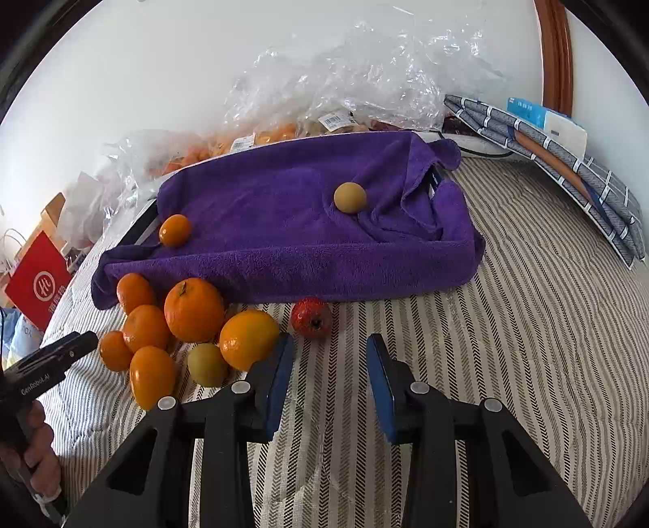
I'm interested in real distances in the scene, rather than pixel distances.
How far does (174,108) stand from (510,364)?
2.125 feet

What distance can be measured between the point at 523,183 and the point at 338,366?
29.9 centimetres

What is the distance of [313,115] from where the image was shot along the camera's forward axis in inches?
12.47

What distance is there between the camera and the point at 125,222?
0.31 m

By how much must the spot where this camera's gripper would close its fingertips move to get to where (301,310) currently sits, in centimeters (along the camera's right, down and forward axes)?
(-1.6, -1.9, 0.2)

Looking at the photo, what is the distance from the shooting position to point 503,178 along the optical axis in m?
0.23

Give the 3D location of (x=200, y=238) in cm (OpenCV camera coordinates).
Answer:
(-12.8, -3.8, 22.3)

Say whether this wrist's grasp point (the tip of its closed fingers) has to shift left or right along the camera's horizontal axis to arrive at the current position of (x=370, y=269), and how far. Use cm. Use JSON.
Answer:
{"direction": "right", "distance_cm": 2.1}

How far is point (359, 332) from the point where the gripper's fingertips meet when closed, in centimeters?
2.0

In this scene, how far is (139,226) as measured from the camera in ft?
0.77

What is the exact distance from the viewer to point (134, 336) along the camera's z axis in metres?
0.13

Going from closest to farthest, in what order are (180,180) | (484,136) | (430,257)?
(430,257) < (484,136) < (180,180)

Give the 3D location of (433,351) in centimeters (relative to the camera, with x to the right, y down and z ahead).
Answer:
(5.6, 4.0, 12.1)

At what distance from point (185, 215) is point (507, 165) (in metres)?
0.43

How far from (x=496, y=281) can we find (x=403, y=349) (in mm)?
84

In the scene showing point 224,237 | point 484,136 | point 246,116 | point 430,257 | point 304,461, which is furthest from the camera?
point 246,116

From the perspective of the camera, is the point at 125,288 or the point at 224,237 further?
the point at 224,237

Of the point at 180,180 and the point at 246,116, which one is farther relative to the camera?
the point at 246,116

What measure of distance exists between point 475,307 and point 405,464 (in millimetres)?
99

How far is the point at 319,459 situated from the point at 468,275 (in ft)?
0.43

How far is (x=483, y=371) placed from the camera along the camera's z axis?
0.11m

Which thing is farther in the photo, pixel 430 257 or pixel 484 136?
pixel 484 136

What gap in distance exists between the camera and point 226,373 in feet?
0.42

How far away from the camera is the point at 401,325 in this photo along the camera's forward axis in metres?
0.14

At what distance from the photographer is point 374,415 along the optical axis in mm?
106

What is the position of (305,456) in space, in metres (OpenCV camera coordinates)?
(-0.011, 0.085, 0.096)

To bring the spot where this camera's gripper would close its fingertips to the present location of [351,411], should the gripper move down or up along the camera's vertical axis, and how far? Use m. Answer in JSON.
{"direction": "down", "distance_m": 0.029}
